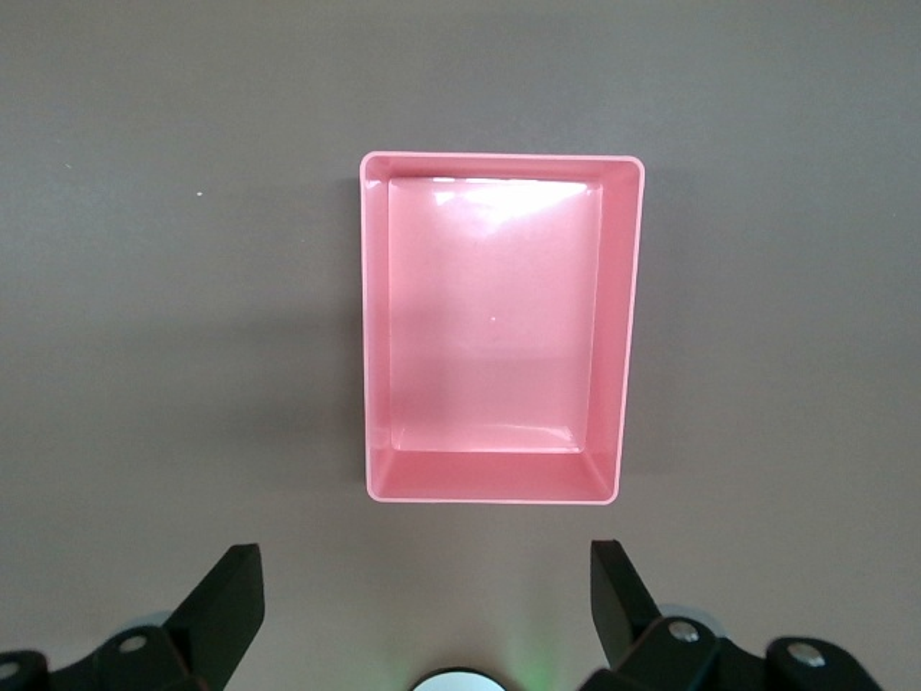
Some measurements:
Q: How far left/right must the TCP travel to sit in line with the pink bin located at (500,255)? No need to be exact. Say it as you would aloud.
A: Right: five centimetres.
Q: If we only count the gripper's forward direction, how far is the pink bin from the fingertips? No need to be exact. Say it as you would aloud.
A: Forty-three centimetres.
